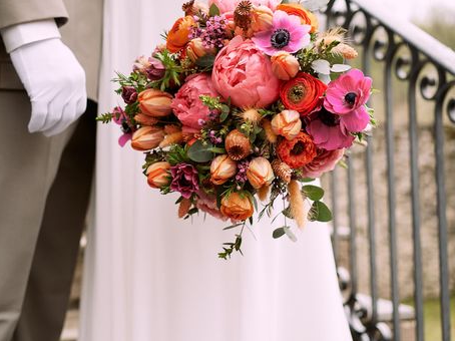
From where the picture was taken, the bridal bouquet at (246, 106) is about 1.302 metres away.
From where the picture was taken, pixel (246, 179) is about 1.281 metres away.
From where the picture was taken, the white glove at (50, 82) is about 1.427 metres away.
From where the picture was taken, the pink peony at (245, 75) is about 1.288 metres away.
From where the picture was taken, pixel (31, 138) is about 1.517 metres away.
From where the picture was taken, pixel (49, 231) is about 1.745 metres away.
